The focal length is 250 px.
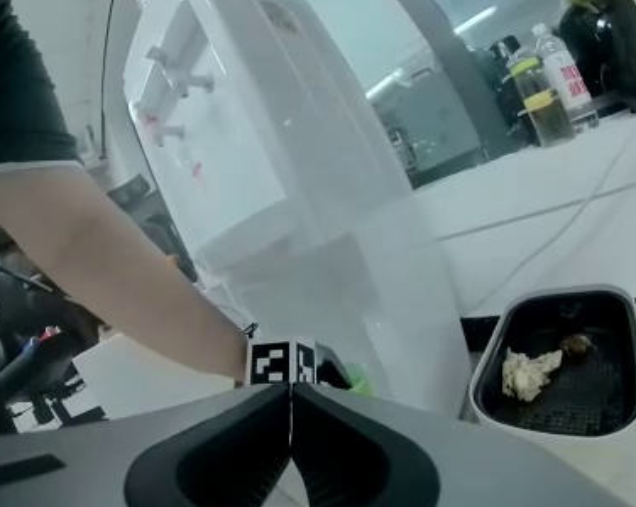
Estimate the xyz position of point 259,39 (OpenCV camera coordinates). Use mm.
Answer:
(-61, -239, 232)

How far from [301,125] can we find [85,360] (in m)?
0.776

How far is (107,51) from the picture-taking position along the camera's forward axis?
1416 mm

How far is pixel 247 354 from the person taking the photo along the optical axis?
0.275 meters

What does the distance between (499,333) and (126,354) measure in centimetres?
74.9

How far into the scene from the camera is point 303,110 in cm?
25.1

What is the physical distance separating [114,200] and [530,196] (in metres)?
1.966

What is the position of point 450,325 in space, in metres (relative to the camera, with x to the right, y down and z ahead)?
(0.234, 0.125, 0.416)

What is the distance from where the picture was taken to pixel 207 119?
30.4 cm

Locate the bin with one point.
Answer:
(562, 365)

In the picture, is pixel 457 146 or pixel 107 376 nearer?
pixel 107 376

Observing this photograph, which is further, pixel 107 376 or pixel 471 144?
pixel 471 144

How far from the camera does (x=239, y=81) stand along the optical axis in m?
0.208

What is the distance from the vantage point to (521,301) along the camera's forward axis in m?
0.315

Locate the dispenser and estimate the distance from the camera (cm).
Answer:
(283,144), 21.6 cm

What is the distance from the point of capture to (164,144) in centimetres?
33.1

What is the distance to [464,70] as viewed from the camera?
20.28 inches

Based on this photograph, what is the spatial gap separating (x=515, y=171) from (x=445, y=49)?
0.377m

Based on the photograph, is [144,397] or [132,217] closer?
[144,397]
